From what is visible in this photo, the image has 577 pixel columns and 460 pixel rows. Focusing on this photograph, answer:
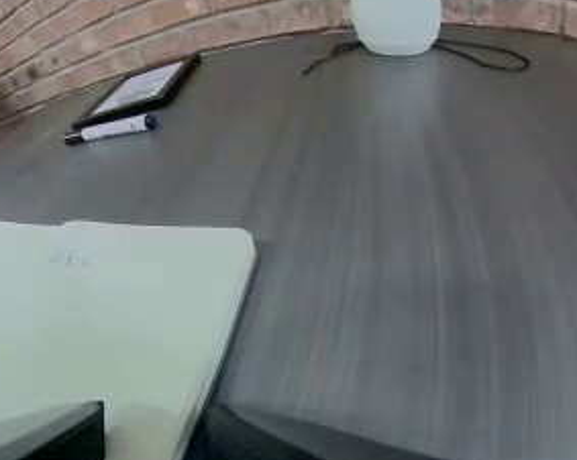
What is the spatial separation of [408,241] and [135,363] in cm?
13.9

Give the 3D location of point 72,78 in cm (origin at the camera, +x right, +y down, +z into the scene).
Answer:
(-46.1, -37.3, 55.5)

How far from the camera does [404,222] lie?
0.171 metres

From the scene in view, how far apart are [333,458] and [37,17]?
828mm

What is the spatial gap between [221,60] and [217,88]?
13.6 centimetres

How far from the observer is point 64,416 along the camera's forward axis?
0.207ft

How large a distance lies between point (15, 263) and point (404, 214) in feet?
0.764

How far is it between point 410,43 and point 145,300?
381 mm

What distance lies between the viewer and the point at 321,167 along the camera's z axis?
0.699ft

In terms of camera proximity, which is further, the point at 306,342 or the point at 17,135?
the point at 17,135

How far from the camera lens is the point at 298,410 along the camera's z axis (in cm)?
10.7

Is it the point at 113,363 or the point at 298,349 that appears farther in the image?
the point at 298,349

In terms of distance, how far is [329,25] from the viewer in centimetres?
46.8

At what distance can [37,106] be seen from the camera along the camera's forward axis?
0.613 metres

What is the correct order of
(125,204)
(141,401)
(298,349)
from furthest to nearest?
(125,204) → (298,349) → (141,401)

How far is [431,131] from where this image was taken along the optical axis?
0.765 feet

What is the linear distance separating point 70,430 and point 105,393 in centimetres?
4.0

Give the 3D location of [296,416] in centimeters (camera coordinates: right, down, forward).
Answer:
(0.7, 6.7, 10.5)

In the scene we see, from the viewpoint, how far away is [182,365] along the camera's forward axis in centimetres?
10.7

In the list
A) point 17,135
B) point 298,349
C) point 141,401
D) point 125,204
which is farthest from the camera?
point 17,135

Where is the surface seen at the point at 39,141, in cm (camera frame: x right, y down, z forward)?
(-37.9, -15.7, 37.5)

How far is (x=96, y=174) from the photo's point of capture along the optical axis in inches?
10.01

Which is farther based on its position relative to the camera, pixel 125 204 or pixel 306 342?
pixel 125 204
